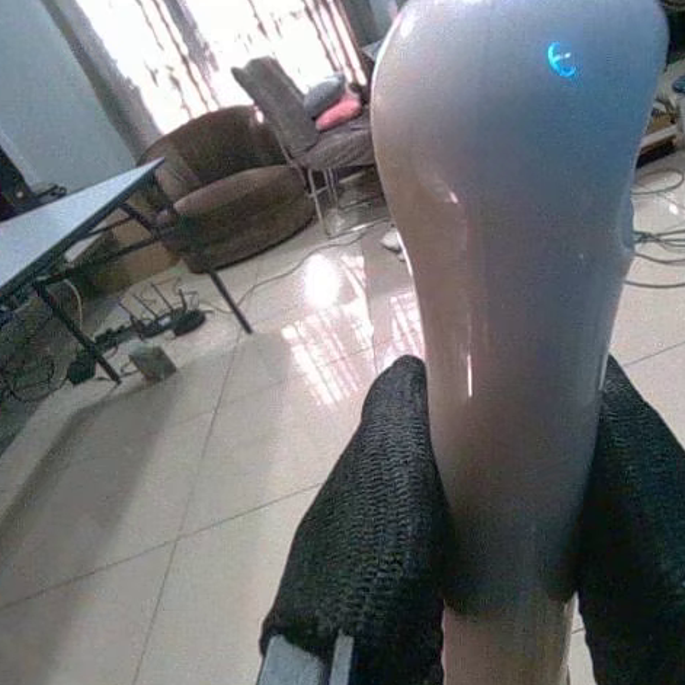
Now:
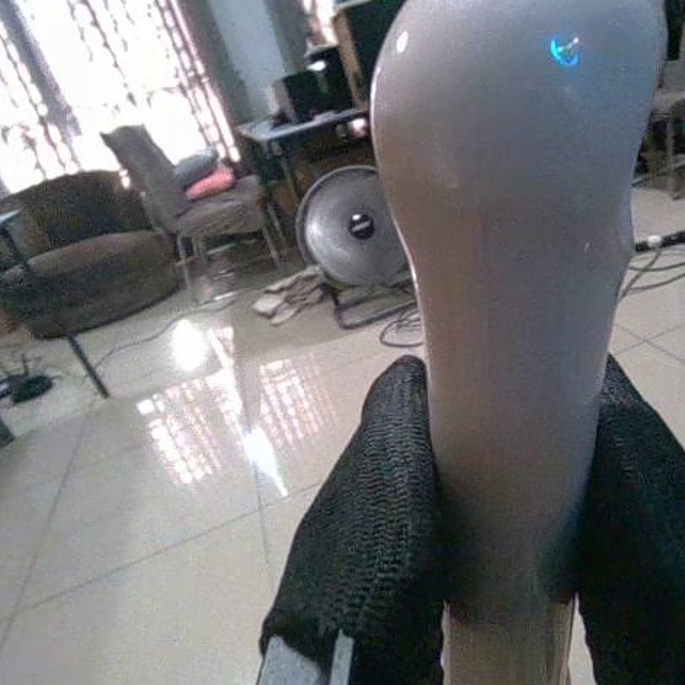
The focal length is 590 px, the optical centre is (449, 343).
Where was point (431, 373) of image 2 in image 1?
on the gripper
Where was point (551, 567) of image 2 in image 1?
on the gripper
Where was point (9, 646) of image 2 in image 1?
[175, 566]
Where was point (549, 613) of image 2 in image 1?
on the gripper
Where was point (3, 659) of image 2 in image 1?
[171, 577]
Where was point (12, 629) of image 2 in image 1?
[177, 550]
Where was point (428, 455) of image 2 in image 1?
on the gripper
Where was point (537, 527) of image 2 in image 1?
on the gripper
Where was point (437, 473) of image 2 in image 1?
on the gripper
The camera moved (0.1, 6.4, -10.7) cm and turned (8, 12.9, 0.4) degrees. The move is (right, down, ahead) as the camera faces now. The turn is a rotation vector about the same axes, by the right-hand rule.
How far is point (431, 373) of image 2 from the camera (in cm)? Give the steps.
In image 1: it moves with the camera, so can't triangulate
Estimated depth ≈ 6.6 cm
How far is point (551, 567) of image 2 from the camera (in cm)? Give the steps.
In image 1: it moves with the camera, so can't triangulate
Estimated depth ≈ 7.2 cm
